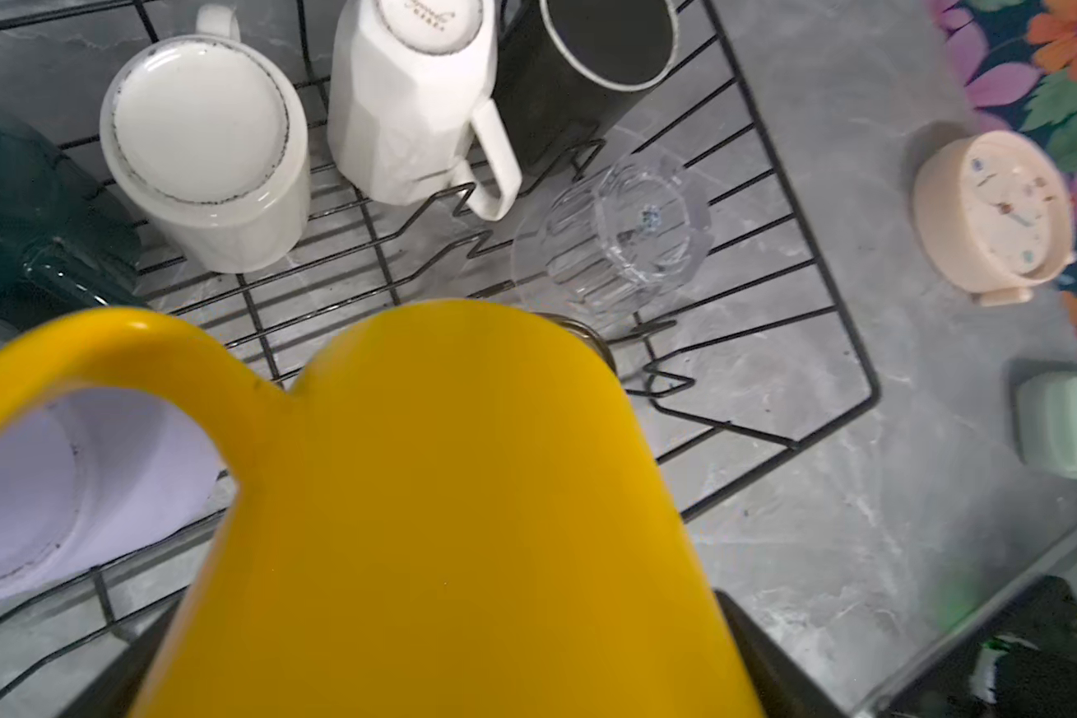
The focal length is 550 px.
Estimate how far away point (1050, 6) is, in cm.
49.9
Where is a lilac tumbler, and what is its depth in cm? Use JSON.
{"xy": [25, 493], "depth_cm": 15.8}
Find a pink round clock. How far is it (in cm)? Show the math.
Pixel: (994, 219)
Opposite edges: (971, 136), (1014, 302)
Size in pixels = sqrt((1014 - 971)^2 + (302 - 136)^2) = 171 px
True size ≈ 13.2 cm
Depth = focal length * true size / size in pixels = 550 * 13.2 / 171 = 42.5 cm
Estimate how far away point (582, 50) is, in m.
0.27
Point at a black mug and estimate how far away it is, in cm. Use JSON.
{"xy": [597, 32], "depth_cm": 27.3}
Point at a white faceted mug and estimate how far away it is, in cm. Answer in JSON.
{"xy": [414, 65], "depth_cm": 22.6}
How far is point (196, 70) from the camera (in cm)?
23.4
